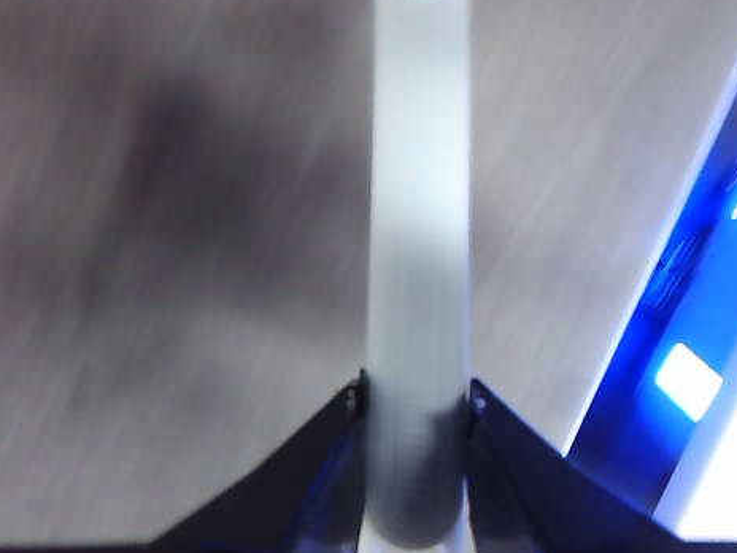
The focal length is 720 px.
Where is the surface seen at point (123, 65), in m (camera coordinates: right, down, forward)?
(-0.080, -0.069, 0.242)

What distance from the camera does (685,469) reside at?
22.6 centimetres

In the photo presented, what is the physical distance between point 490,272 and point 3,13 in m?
0.18

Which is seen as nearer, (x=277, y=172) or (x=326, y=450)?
(x=326, y=450)

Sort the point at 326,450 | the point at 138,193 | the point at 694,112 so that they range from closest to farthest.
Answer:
the point at 326,450
the point at 694,112
the point at 138,193

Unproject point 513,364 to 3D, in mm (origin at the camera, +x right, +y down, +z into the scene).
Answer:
(46, 28, 227)

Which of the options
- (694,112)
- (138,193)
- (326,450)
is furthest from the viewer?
(138,193)

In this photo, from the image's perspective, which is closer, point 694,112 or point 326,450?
point 326,450

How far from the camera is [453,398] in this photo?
0.12m

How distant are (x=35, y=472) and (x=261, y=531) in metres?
0.20

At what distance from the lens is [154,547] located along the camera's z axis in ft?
0.20

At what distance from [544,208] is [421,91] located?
4.68 inches

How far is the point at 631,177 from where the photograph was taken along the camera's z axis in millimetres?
219

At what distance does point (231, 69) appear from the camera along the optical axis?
237 mm

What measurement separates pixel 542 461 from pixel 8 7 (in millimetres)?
237

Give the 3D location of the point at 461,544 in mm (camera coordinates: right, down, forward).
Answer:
(16, 46, 125)

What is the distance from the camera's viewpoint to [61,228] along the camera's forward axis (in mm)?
246

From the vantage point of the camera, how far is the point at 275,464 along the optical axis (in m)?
0.10

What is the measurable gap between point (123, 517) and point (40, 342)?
0.06m

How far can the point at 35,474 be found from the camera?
25.2cm

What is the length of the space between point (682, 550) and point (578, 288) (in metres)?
0.17

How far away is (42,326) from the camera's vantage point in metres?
0.25

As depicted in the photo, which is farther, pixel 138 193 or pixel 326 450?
pixel 138 193
